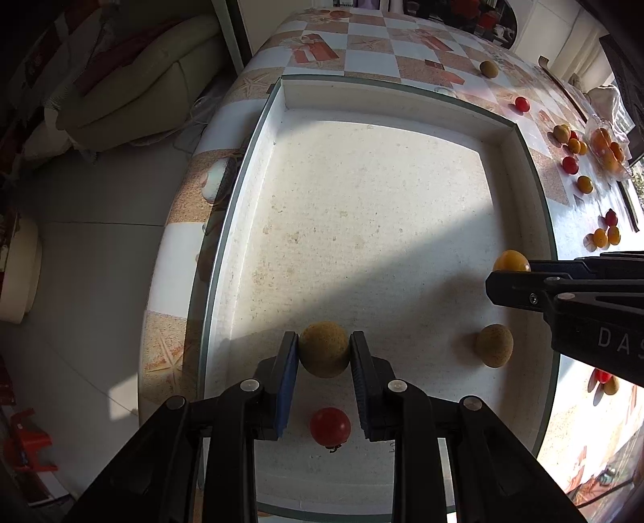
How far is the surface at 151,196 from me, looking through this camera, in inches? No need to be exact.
Roughly 33 in from the viewpoint.
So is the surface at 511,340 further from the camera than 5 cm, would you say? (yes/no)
Yes
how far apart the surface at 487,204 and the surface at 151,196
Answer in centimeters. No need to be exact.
I get 114 cm.
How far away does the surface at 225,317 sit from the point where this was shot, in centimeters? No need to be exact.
I'd say 13 cm.
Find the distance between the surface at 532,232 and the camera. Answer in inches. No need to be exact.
That's 5 in.
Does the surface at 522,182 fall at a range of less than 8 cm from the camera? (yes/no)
No
